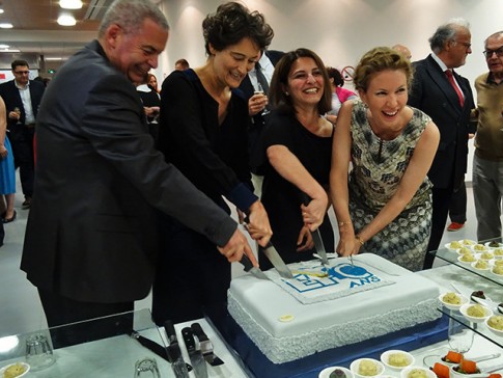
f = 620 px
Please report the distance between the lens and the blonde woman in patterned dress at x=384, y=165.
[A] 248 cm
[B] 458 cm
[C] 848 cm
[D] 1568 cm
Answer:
[A] 248 cm
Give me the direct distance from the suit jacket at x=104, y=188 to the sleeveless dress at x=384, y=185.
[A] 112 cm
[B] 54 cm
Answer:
[A] 112 cm
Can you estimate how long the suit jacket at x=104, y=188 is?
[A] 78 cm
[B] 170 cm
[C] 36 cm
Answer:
[A] 78 cm
